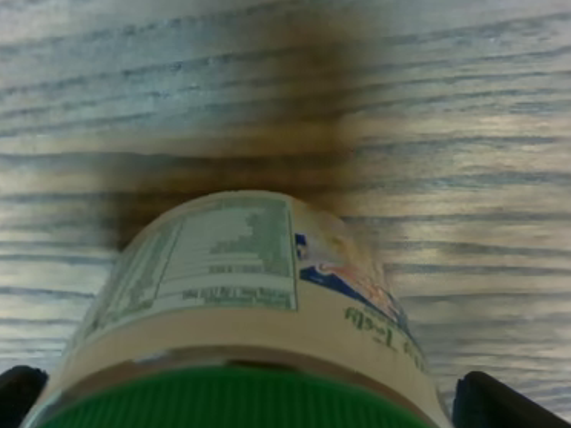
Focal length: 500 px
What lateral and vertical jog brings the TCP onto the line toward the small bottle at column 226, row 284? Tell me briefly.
0.4 centimetres to the left and 3.1 centimetres up.
